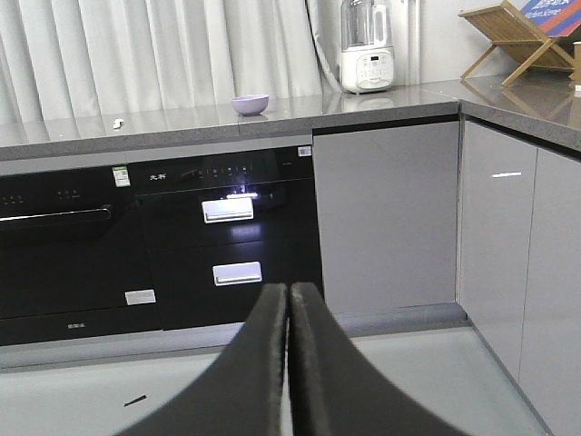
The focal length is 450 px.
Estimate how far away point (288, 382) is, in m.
0.072
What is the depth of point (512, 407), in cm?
126.1
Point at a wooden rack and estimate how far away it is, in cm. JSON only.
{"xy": [517, 35], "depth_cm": 152.4}
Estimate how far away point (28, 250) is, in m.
1.500
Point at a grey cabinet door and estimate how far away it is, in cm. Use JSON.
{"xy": [386, 213], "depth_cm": 149.1}
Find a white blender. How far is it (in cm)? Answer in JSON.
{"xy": [367, 51], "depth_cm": 167.7}
